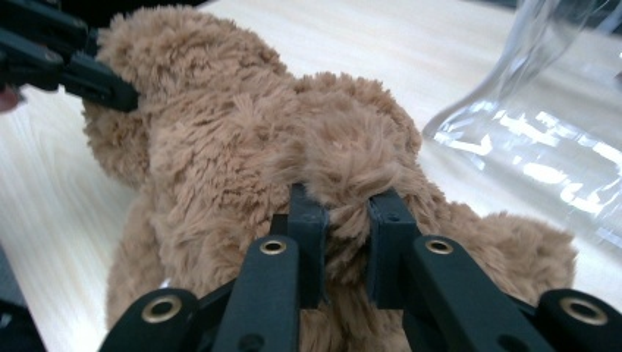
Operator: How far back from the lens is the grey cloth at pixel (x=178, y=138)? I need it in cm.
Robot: not in this picture
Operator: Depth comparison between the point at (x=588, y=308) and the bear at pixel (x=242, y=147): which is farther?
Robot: the bear at pixel (x=242, y=147)
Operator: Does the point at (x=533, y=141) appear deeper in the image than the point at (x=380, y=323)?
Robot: yes
